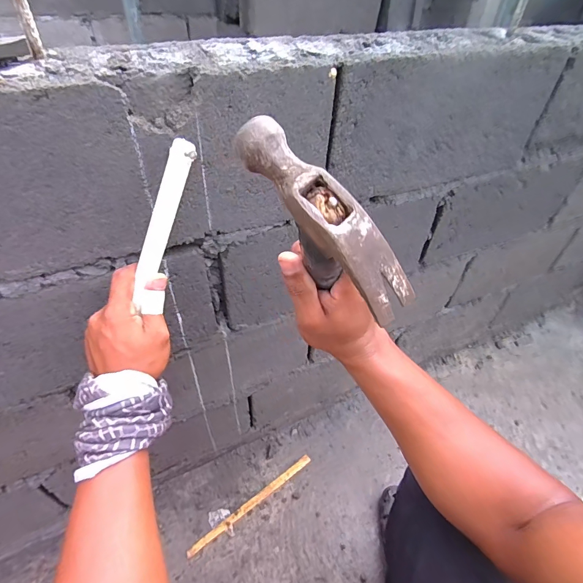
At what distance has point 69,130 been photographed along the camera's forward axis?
0.33 metres

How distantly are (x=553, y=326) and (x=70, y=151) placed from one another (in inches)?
61.77

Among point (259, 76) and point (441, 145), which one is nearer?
point (259, 76)

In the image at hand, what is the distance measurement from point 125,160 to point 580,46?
656 millimetres

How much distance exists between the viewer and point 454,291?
3.015 feet

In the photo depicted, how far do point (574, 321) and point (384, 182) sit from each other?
4.259ft

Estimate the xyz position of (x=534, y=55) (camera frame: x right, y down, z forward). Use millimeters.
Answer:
(334, -325, 501)

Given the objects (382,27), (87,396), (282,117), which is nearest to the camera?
(87,396)

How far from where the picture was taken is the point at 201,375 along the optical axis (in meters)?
0.67

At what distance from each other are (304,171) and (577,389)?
1403 millimetres

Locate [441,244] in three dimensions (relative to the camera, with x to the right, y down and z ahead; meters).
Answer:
(0.305, -0.096, 0.738)

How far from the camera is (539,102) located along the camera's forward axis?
573mm

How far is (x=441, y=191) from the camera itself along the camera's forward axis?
24.48 inches

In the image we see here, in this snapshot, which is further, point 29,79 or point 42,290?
point 42,290

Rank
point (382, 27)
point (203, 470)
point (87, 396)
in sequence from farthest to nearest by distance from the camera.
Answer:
1. point (382, 27)
2. point (203, 470)
3. point (87, 396)

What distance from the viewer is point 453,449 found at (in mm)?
350

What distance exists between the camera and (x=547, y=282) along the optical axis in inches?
47.19

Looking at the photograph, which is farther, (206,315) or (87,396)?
(206,315)

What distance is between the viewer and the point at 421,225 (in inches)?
26.17

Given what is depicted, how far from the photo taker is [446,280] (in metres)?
0.86

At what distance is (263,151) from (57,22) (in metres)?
1.90

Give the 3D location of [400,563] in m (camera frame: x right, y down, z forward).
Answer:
(0.133, 0.334, 0.448)

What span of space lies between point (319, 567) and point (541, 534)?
64.1 centimetres
